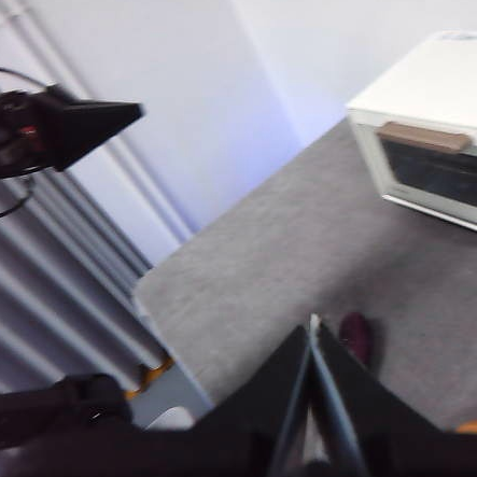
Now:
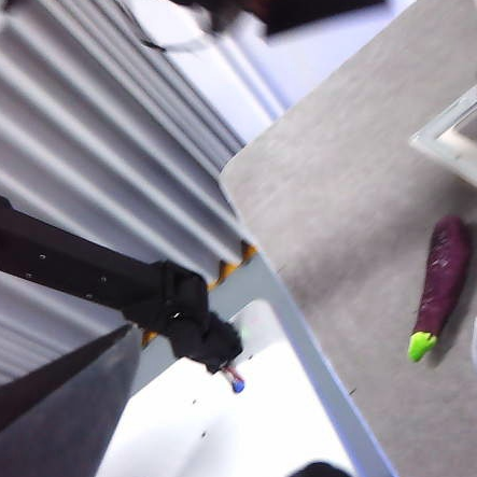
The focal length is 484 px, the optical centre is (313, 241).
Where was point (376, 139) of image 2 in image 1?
[285, 252]
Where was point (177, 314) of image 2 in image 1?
[97, 414]
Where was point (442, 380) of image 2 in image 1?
hidden
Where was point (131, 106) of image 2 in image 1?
[34, 226]
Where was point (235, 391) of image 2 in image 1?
out of view
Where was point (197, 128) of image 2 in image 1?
[102, 249]
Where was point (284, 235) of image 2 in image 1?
[201, 341]
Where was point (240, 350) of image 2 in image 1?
hidden
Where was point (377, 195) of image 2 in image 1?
[288, 300]
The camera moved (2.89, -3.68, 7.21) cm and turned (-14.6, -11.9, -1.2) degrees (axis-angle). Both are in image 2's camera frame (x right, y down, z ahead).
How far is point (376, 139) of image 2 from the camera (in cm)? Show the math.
Match in image 1: (285, 252)
Lens distortion: small
Without the rotation = (285, 252) rotated by (14.6, 11.9, 1.2) degrees = (388, 126)
Disparity in y = 126 - 139 = -13 px
Pixels from centre = 126 - 241 = -115 px
Depth = (focal length * move down - pixels from centre * move ahead) / disparity = (484 * (-3.68) - (-115) * 7.21) / (-13) = (-1781.12 - (-829.15)) / (-13) = -951.97 / (-13) = 73.2 cm
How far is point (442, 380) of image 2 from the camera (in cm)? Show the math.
Match in image 1: hidden, so can't triangulate
Estimated depth ≈ 47.5 cm
